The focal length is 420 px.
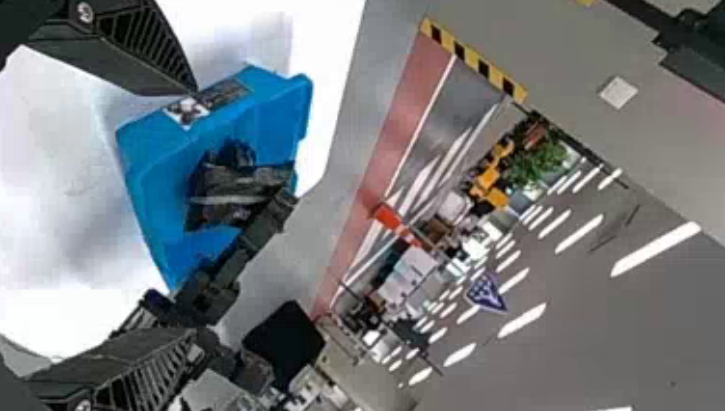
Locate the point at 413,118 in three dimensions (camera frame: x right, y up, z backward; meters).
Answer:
(0.479, 0.822, -3.991)

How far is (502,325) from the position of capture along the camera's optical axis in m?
6.051

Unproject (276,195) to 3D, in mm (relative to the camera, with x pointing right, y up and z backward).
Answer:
(-95, 11, -459)

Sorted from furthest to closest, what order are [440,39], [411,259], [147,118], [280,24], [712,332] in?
[411,259], [712,332], [440,39], [280,24], [147,118]

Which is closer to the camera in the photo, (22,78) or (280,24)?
(22,78)

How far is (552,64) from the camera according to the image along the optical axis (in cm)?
227.3

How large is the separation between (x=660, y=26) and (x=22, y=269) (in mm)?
1614

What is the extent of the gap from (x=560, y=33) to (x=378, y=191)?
2909 mm

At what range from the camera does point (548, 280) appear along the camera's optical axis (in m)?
6.088

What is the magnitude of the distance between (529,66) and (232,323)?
3344 millimetres

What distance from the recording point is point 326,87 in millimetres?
680

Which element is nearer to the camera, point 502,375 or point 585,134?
point 585,134

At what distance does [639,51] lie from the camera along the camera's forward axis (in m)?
2.000

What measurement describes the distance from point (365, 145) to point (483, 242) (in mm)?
6932

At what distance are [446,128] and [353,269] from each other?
9.280ft

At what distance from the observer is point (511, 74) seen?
2.439 metres

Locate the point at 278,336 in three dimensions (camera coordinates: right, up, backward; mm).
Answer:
(-961, -1502, -4709)

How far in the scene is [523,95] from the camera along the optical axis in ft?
8.086

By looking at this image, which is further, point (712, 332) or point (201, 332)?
point (712, 332)

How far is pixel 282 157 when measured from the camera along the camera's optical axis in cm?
60.5

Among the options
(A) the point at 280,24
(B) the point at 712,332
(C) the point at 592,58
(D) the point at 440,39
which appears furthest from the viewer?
(B) the point at 712,332

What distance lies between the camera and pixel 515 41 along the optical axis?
233.2cm

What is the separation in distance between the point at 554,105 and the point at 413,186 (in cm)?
375.6
